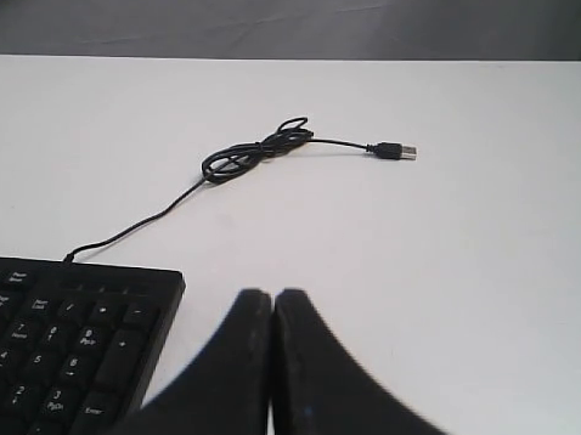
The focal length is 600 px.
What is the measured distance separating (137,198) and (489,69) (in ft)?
1.320

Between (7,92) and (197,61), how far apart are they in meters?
0.205

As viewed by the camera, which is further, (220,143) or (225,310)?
(220,143)

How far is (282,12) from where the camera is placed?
110.9 centimetres

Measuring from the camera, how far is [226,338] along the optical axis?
9.4cm

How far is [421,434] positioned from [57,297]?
30.3 centimetres

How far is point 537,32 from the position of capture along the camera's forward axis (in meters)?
1.073

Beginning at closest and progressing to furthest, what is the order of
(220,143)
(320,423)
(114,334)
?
(320,423) < (114,334) < (220,143)

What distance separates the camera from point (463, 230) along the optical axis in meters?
0.424

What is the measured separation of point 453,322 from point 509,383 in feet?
0.152

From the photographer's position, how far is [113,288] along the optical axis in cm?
34.0

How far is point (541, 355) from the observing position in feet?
1.108

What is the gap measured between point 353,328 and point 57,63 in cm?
50.4

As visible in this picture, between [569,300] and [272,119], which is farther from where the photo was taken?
[272,119]

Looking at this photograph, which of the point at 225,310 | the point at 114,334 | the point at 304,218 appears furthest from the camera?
the point at 304,218

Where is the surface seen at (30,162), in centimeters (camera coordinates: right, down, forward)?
(-22.1, -4.7, 50.2)

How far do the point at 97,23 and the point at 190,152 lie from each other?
751 mm

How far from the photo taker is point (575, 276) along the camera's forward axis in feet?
1.270

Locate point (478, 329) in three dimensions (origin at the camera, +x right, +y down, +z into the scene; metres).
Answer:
(0.107, 0.064, 0.352)

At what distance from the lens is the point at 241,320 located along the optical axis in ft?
0.329

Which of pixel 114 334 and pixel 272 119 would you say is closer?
pixel 114 334

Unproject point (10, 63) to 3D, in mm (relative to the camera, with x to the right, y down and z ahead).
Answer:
(-323, -177, 677)

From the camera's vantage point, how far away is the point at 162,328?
1.074ft
